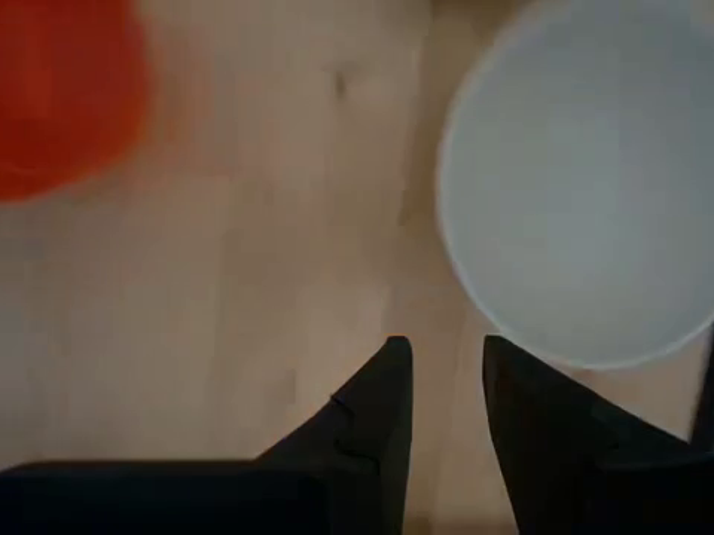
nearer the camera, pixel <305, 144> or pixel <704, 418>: Pixel <305, 144>
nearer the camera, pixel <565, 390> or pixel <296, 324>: Pixel <565, 390>
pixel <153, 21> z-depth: 23.4 cm
